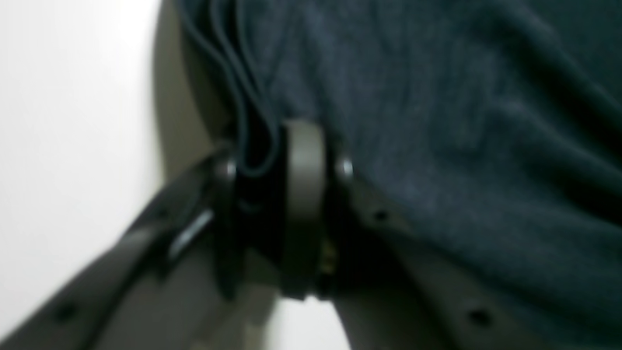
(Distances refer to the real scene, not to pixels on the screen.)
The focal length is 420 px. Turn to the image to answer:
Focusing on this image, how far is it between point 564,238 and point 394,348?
120 mm

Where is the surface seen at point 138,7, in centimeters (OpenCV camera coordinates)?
(-5.3, -5.2, 12.7)

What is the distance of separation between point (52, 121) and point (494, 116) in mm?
149

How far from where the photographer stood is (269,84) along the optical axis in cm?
13.2

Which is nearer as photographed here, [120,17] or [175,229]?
[175,229]

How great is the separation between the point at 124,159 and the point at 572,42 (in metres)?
0.181

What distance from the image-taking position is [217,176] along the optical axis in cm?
9.2

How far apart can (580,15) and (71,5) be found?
19.4 centimetres

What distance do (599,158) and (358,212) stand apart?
0.138 m

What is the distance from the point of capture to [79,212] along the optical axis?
116mm

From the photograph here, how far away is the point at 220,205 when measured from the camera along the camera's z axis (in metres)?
0.089

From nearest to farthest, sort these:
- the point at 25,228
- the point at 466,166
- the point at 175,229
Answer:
the point at 175,229 < the point at 25,228 < the point at 466,166

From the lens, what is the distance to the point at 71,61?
0.387ft

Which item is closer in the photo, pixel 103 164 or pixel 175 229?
pixel 175 229

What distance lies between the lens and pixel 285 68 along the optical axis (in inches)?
5.34

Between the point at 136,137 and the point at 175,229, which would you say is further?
the point at 136,137

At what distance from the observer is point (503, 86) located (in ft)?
0.548

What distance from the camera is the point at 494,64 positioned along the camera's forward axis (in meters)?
0.167

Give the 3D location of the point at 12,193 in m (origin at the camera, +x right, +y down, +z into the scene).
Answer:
(-0.082, 0.005, 0.109)

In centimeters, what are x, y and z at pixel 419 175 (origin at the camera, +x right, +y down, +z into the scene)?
(3.7, 0.0, 14.9)

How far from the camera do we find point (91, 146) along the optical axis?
0.389 feet

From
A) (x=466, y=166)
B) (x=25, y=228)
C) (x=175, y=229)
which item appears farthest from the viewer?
(x=466, y=166)

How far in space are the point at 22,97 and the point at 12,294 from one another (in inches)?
2.14
